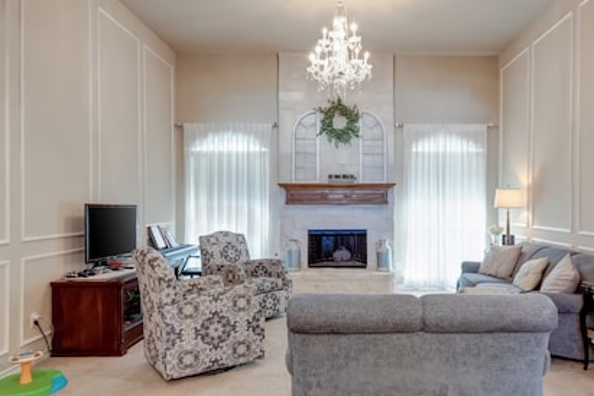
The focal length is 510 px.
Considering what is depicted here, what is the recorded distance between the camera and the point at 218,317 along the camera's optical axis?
386 centimetres

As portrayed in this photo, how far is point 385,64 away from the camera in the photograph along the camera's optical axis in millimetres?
7332

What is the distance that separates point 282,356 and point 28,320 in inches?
77.0

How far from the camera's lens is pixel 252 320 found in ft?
13.2

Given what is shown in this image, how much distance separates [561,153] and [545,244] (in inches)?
40.2

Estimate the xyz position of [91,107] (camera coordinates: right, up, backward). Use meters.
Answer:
(-1.95, 0.87, -5.10)

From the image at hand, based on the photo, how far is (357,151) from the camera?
737 cm

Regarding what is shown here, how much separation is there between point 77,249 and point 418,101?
4.90 meters

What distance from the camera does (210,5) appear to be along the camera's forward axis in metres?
5.61

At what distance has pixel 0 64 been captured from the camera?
3.84 m

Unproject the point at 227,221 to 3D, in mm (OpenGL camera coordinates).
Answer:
(-971, -334, -7456)

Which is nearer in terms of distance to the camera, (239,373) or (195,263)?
(239,373)

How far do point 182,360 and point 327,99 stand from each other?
4632mm

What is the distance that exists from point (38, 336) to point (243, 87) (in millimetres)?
4448

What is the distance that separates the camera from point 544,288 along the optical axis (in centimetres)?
394

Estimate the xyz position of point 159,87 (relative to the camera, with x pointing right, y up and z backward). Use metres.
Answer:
(-1.81, 1.49, -6.99)

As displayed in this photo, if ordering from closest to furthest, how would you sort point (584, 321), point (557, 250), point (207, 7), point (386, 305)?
point (386, 305) → point (584, 321) → point (557, 250) → point (207, 7)

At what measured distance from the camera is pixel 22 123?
4073mm

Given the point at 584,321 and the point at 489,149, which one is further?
the point at 489,149

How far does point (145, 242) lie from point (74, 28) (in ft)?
8.25

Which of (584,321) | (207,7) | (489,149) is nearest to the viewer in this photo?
(584,321)

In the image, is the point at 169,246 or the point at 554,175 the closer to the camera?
the point at 554,175

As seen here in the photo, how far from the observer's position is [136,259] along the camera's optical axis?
12.8 ft
